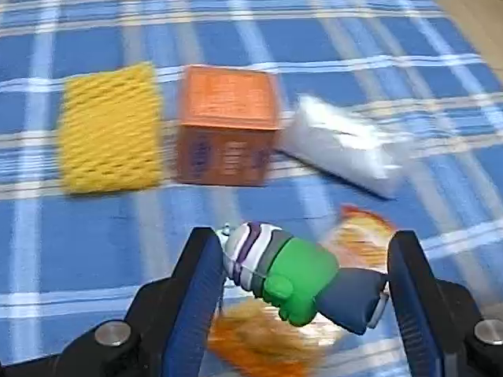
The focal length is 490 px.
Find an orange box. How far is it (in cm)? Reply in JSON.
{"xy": [230, 113], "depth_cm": 22.7}
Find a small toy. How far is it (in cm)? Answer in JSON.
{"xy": [291, 273], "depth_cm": 11.8}
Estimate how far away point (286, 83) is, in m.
0.319
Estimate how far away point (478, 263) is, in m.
0.241
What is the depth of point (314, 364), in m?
0.185
